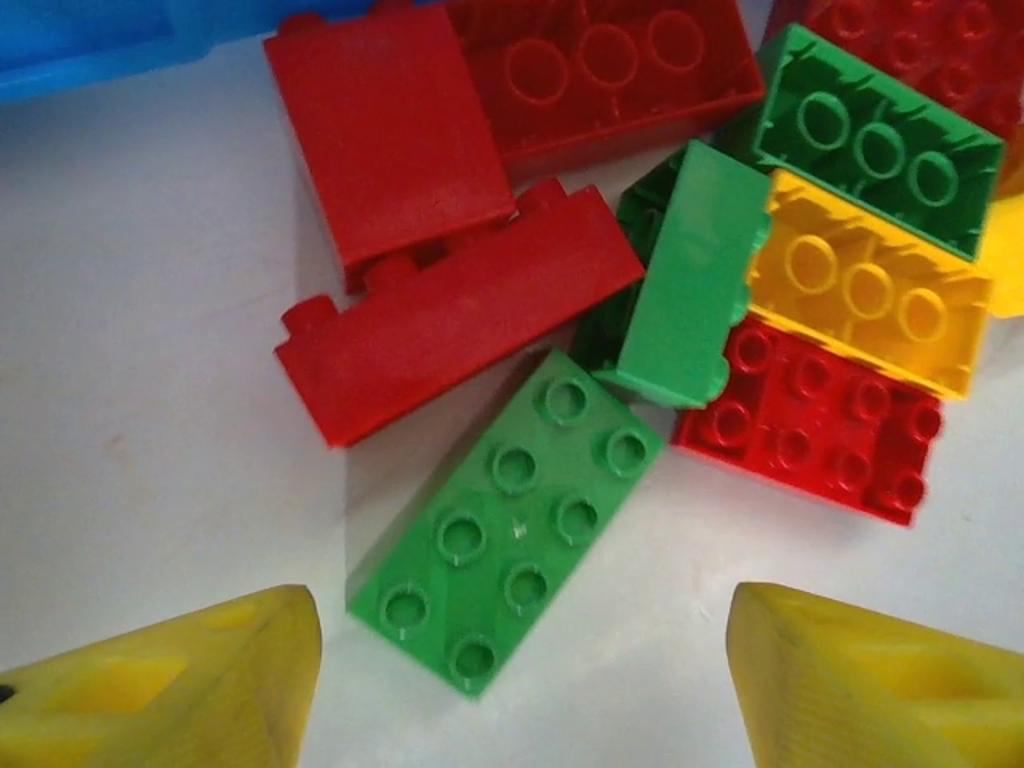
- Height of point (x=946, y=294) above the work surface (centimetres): 2
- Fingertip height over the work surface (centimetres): 5
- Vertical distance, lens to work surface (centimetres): 14
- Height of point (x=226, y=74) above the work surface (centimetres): 0
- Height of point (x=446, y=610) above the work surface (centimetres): 2
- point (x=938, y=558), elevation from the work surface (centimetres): 0
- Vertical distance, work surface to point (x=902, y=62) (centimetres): 2
